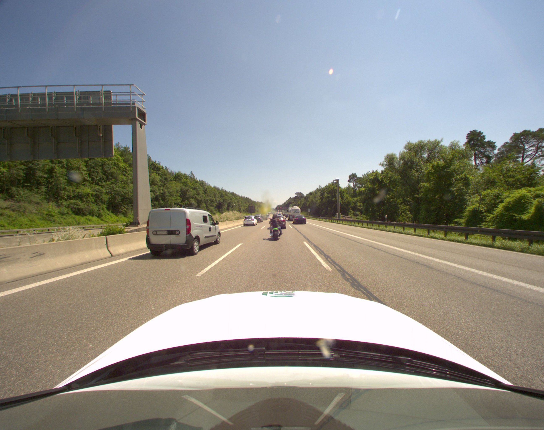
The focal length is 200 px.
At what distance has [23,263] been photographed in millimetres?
5308

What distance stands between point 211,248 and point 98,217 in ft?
132

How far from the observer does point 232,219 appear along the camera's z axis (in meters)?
30.1

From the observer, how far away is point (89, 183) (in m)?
36.6

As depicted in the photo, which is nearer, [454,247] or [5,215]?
[454,247]

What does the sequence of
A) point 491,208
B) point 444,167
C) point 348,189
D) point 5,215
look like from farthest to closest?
point 348,189
point 5,215
point 444,167
point 491,208

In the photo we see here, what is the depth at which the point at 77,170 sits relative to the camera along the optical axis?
3578 centimetres

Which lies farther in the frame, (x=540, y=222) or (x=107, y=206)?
(x=107, y=206)

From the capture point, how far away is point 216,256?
7784mm

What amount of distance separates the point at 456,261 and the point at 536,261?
7.42 ft

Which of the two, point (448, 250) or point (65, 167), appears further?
point (65, 167)

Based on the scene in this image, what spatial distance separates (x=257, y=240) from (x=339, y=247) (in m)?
5.13

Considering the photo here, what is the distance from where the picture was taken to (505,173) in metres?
28.1

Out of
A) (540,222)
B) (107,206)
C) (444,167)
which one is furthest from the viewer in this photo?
(107,206)

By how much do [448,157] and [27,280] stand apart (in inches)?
1305

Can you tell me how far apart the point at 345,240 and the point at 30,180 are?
4619 cm

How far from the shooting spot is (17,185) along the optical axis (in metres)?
29.7

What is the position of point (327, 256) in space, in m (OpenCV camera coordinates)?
(1.87, 1.52, 7.33)

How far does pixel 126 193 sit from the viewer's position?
42.2 meters

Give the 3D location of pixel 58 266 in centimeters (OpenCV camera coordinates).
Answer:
(-641, 153, 600)

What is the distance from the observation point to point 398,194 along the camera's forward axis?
1388 inches

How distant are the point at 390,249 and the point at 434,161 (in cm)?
2608

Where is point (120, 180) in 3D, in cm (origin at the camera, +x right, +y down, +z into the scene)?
(-3387, -718, 4443)
